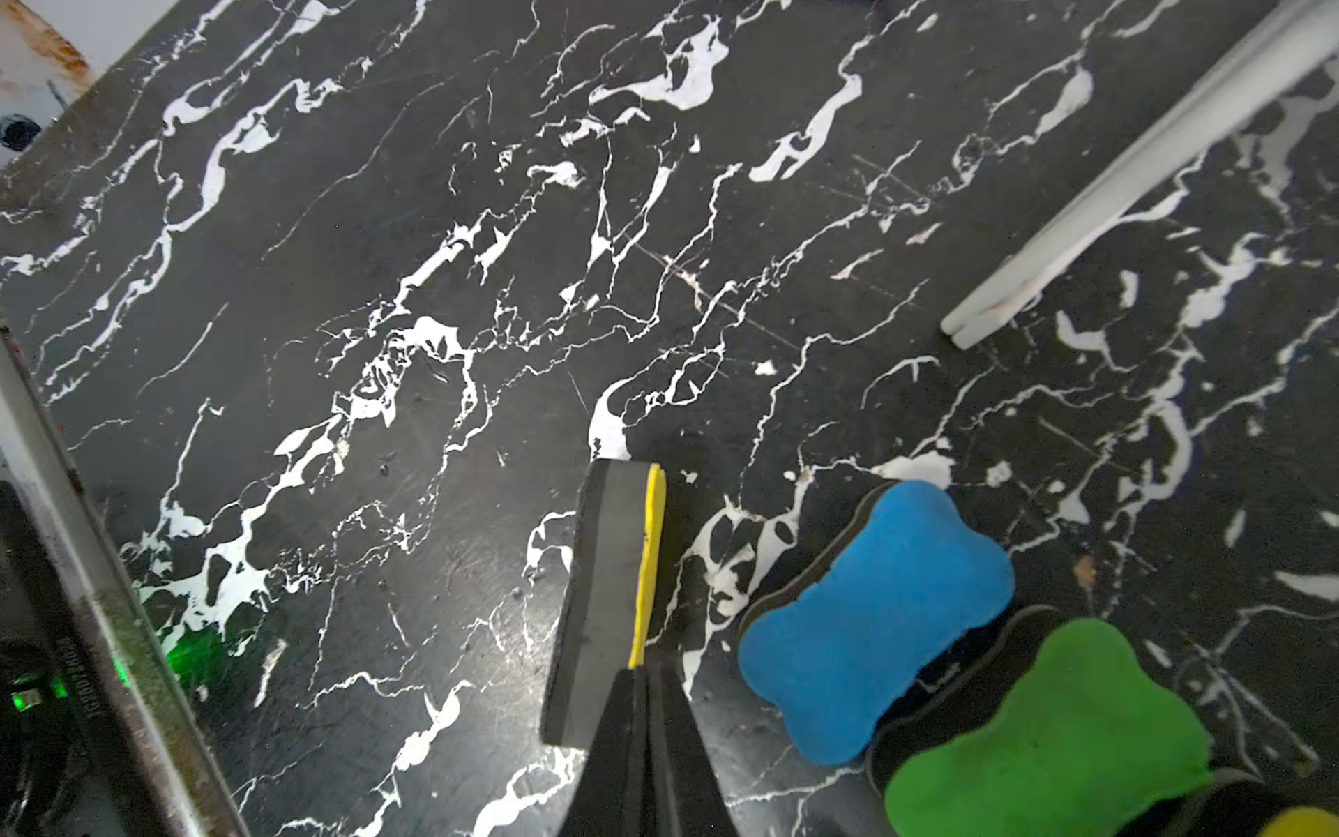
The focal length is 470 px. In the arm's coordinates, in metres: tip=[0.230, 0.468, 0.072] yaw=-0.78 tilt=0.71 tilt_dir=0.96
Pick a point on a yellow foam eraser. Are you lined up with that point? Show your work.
Yellow foam eraser: pixel (615, 579)
Where the gripper would land, going straight down: (651, 691)
Error right in the image ≈ -0.018 m
Error up in the image ≈ 0.016 m
Image right, in the arm's axes = (cos(yaw), sin(yaw)) = (cos(-0.78), sin(-0.78)) = (0.711, -0.703)
Image up, in the arm's axes = (-sin(yaw), cos(yaw)) = (0.703, 0.711)
Move = error right · image right + error up · image up = -0.018 · (0.711, -0.703) + 0.016 · (0.703, 0.711) = (-0.002, 0.024) m
Target = tip + move = (0.230, 0.468) + (-0.002, 0.024) = (0.228, 0.492) m
Length of the move = √((-0.002)² + 0.024²) = 0.024 m
Lined up (within 0.02 m)? 0.024 ≥ 0.02, so no
